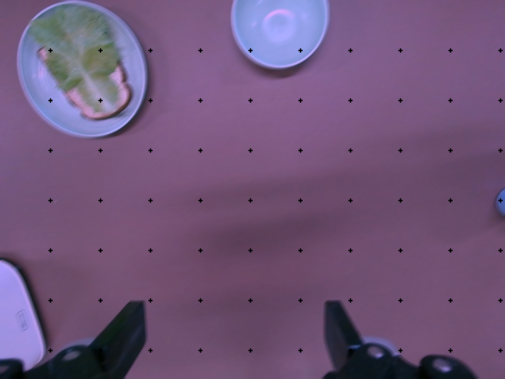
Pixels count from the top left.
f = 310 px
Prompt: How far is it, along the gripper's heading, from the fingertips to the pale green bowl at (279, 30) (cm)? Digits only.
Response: 32.8

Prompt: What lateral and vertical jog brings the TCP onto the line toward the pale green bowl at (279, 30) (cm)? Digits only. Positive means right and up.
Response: [4.8, 28.3]

